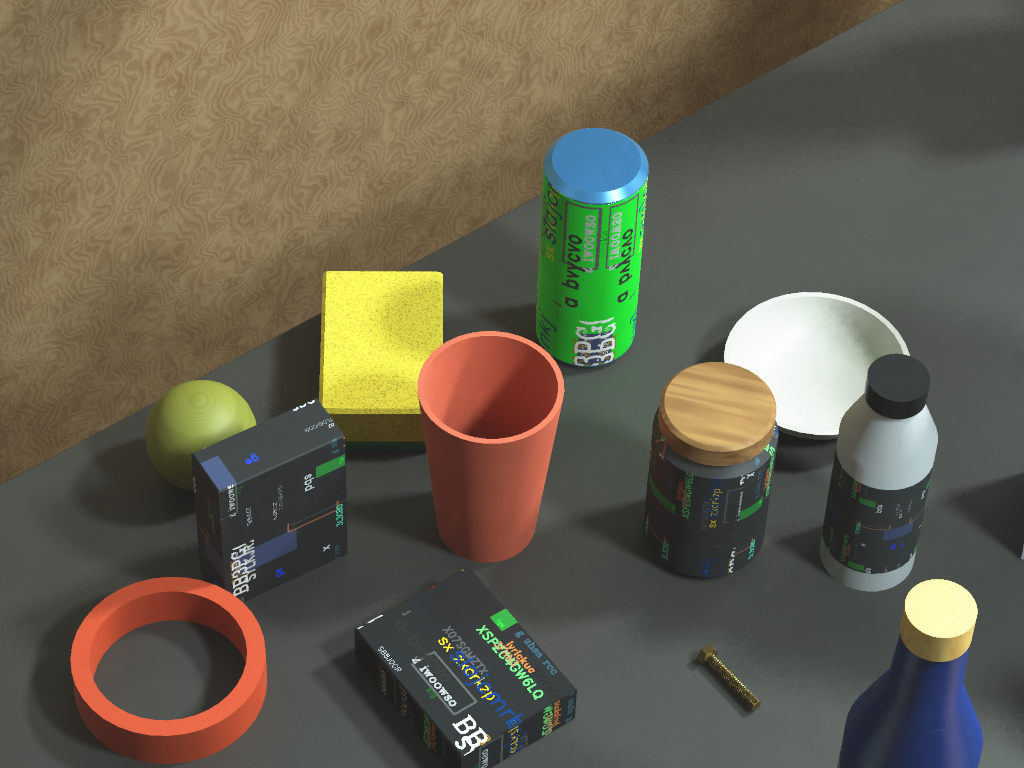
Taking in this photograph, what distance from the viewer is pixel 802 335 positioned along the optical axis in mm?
1734

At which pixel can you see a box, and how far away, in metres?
(271, 501), 1.573 metres

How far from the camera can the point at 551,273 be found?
66.07 inches

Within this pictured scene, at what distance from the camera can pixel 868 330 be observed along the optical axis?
5.662 ft

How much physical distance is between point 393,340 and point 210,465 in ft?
0.563

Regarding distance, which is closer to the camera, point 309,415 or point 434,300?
point 309,415

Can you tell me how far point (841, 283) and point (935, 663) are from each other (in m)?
0.454

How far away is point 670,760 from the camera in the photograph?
5.141 ft

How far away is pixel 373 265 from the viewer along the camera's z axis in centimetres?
225.9

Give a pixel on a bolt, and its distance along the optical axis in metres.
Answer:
(727,676), 1.591 metres

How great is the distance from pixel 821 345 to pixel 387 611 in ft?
0.979

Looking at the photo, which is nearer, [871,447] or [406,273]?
[871,447]

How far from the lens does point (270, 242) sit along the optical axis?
85.27 inches

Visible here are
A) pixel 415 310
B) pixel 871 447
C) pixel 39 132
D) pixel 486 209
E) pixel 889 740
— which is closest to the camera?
pixel 889 740

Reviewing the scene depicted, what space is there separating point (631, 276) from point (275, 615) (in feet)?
0.839

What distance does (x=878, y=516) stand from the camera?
1588 millimetres

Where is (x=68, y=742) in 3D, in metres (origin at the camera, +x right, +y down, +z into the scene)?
(-0.213, 0.172, 1.565)

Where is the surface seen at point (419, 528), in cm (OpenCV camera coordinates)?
(-4.7, 7.3, 165.4)

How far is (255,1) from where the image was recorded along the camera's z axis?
1996mm
